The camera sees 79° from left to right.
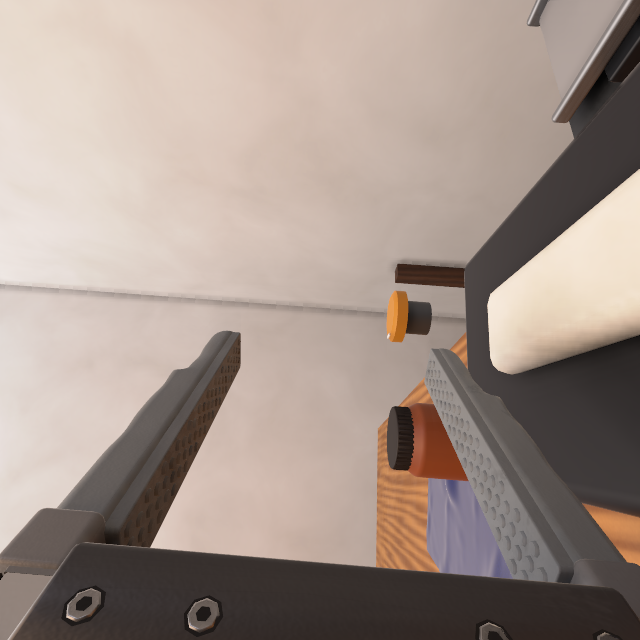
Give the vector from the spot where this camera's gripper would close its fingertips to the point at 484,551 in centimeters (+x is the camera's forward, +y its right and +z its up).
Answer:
(26.7, 18.0, -24.6)

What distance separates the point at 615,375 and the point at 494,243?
123mm

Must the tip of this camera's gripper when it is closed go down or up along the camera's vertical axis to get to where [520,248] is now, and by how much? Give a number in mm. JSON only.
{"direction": "up", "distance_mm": 54}

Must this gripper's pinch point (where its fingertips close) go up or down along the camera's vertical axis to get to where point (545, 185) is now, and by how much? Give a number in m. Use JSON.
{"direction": "up", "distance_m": 0.080}

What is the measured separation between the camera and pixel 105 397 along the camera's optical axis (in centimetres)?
165.4

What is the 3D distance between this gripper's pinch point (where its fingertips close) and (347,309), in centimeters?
168.3

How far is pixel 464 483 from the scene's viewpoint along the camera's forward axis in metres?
0.508

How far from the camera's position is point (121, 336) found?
1.774 metres

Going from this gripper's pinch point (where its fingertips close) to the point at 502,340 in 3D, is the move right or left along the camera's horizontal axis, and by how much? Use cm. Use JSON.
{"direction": "right", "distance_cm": 7.7}

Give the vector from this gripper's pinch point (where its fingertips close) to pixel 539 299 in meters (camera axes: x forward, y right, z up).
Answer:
(-0.020, 0.078, 0.024)

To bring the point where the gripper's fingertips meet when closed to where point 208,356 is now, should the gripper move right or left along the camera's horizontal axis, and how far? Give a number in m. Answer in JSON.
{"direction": "left", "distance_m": 0.047}

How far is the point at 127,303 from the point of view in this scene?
1.846m

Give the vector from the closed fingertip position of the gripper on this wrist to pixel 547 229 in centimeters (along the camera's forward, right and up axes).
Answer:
(0.9, 9.8, 5.8)

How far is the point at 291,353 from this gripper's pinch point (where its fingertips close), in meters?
1.594

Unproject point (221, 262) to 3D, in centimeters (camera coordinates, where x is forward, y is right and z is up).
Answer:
(154.9, -39.8, 23.2)

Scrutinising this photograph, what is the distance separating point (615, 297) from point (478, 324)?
141 millimetres

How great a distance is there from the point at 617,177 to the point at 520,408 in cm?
10.8

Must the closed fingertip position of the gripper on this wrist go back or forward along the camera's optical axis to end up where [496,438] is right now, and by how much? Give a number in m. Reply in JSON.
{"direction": "back", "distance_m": 0.062}

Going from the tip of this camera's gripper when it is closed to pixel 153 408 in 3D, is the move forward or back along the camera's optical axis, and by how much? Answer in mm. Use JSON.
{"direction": "back", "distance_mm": 61}

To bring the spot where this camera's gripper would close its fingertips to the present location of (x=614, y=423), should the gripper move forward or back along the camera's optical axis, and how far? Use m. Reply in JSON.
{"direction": "back", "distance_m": 0.040}
